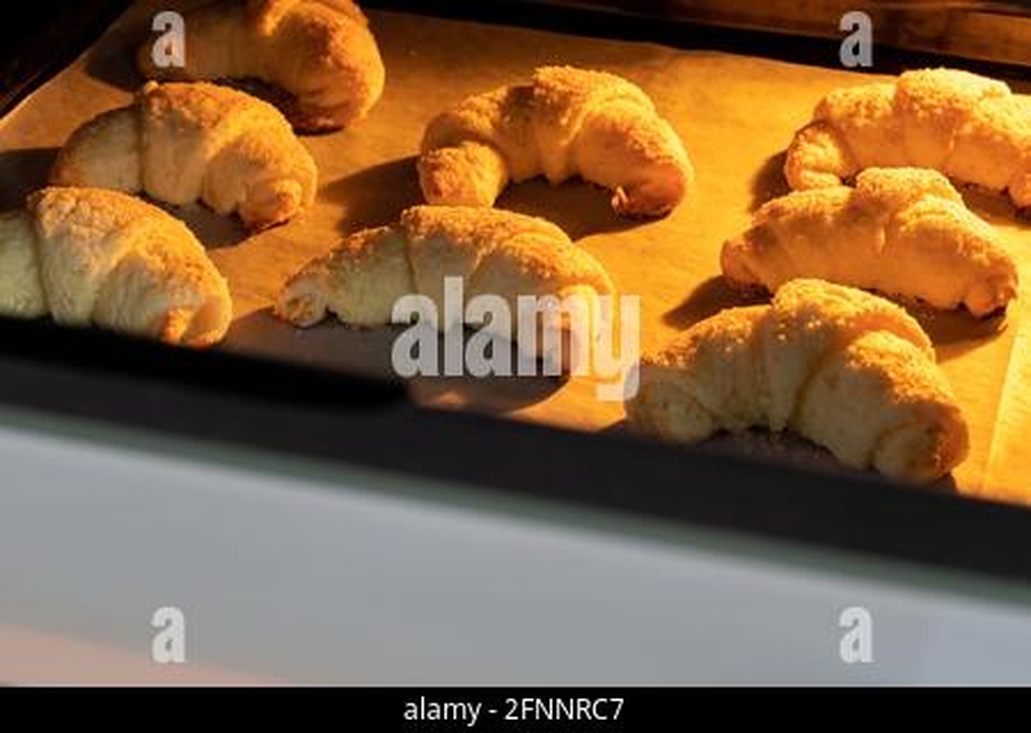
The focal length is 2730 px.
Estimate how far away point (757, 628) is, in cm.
71.6
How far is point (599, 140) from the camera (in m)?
0.988
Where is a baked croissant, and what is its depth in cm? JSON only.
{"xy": [809, 381], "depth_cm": 87.0}
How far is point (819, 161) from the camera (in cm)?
99.4
